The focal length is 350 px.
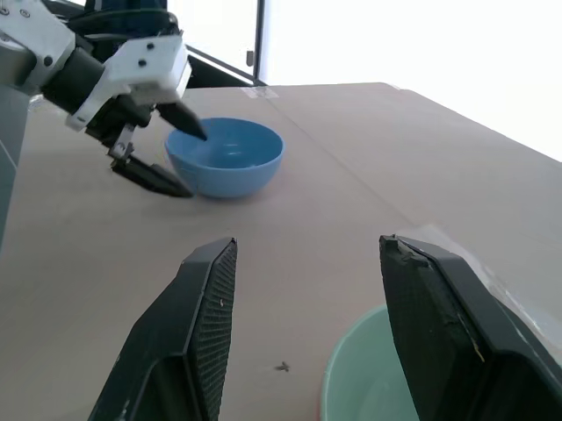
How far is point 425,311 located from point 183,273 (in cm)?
5.1

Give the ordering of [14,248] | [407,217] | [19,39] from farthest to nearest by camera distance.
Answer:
[407,217] > [14,248] > [19,39]

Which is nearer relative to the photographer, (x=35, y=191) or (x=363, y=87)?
(x=35, y=191)

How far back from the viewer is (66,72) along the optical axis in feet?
0.799

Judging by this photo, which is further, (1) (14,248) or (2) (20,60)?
(1) (14,248)

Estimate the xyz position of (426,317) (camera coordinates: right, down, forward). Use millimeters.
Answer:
(30, 21, 69)

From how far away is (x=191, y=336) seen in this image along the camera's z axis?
61mm

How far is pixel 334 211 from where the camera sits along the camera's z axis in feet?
1.302

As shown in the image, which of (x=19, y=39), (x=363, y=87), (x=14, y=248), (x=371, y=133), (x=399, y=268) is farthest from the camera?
(x=363, y=87)

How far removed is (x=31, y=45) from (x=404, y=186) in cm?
41.5

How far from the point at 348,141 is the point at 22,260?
44.8 cm

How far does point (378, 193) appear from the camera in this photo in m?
0.440

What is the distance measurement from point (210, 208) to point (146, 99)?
13.5 cm

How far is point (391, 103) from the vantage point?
29.00 inches

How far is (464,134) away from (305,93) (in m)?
0.318

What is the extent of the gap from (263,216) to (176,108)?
0.139 meters

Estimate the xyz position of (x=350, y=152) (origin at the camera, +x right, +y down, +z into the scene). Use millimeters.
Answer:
(113, -88, 524)

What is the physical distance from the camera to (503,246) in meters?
0.379

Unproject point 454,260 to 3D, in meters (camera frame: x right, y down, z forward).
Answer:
(0.039, 0.011, 0.075)

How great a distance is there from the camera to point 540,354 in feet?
0.186

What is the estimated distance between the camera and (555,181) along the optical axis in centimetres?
52.8

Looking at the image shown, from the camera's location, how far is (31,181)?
37.6 cm
